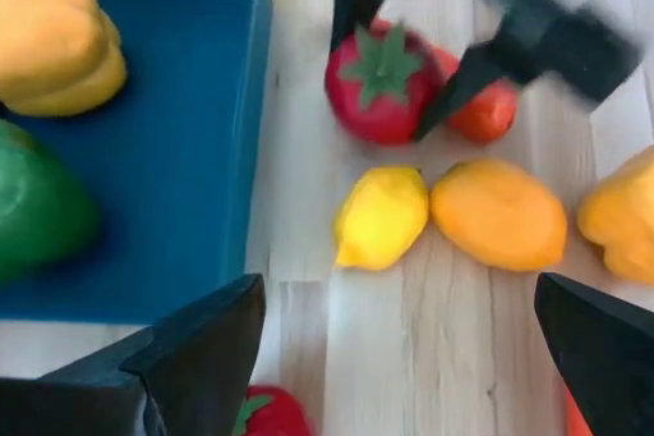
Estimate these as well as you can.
**Question:** In a swap of the green pepper at x=24, y=220 and the lemon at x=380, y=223, is the green pepper at x=24, y=220's trip across the image toward the right or left?
(A) left
(B) right
**Answer:** B

**Question:** A cursor meant for the carrot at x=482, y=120 was placed on the red fruit at x=382, y=72 by mistake. Which direction, as seen in this photo, corrects it: right or left?
(A) left
(B) right
**Answer:** B

**Question:** Viewed upside down, would the green pepper at x=24, y=220 look lower in the photo than the carrot?
(A) no
(B) yes
**Answer:** A

**Question:** Scanning the image like a line of English text, which would you come to first, the lemon or the green pepper at x=24, y=220?
(A) the lemon
(B) the green pepper
**Answer:** B

**Question:** After rotating this photo by 180 degrees, is the carrot to the left or right of the red fruit at x=382, y=72?
(A) right
(B) left
**Answer:** B

